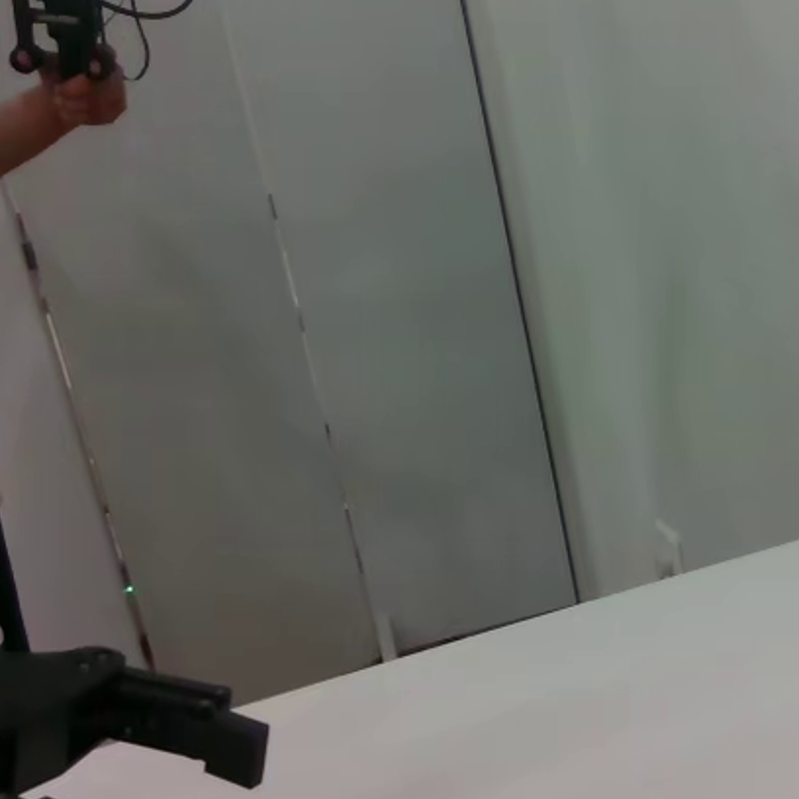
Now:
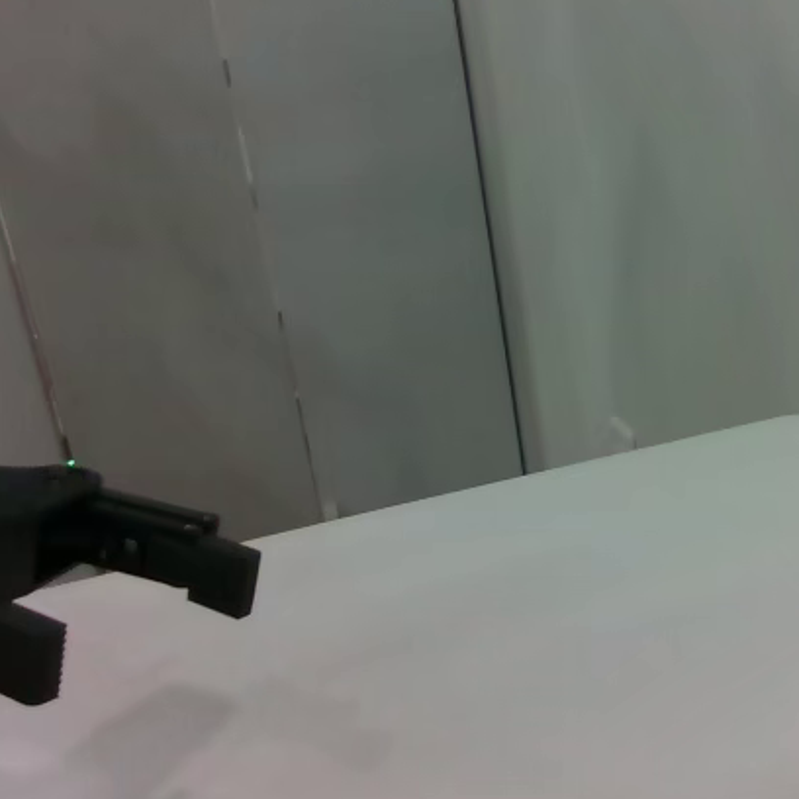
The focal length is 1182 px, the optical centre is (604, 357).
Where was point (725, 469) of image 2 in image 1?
[755, 590]
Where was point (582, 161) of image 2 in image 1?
[611, 273]
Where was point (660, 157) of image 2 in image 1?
[685, 270]
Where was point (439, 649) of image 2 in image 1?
[479, 793]
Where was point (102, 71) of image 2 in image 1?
[153, 206]
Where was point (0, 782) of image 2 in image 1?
out of view
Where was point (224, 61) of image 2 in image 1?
[267, 190]
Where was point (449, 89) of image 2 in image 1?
[482, 203]
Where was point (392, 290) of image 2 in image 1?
[435, 399]
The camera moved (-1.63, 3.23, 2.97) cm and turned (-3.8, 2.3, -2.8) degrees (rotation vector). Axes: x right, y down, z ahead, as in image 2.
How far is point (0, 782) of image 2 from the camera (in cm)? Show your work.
Match in image 1: out of view, so can't triangulate
Estimated depth ~ 50.5 cm
